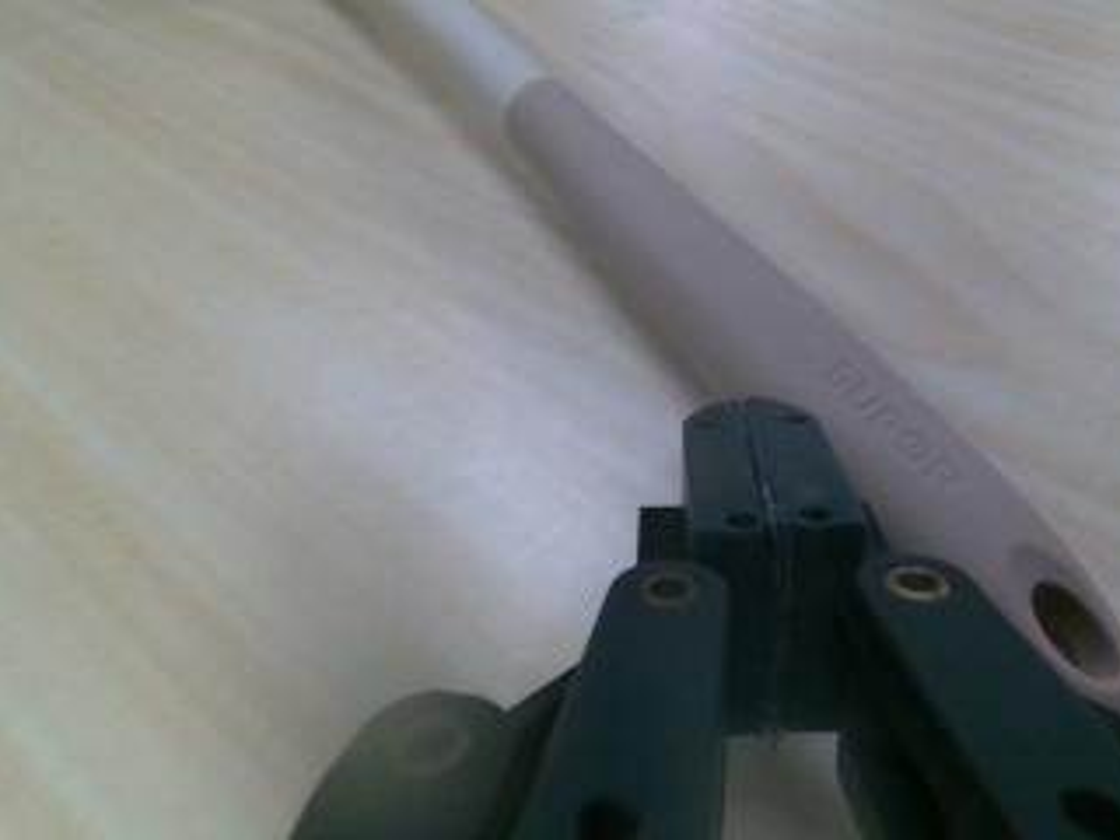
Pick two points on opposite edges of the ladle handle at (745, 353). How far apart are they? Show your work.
Actual size ~ 1.8 cm
Opposite edges: (710, 395), (801, 289)
Size in pixels = sqrt((801 - 710)**2 + (395 - 289)**2) = 140 px
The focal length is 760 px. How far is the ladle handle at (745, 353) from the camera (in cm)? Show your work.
Depth = focal length * actual size / size in pixels = 760 * 1.8 / 140 = 9.8 cm
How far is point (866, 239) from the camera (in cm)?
13.4
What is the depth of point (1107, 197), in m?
0.136
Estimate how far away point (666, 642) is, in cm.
6.3
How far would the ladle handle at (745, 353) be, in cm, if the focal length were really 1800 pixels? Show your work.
Depth = focal length * actual size / size in pixels = 1800 * 1.8 / 140 = 23.1 cm
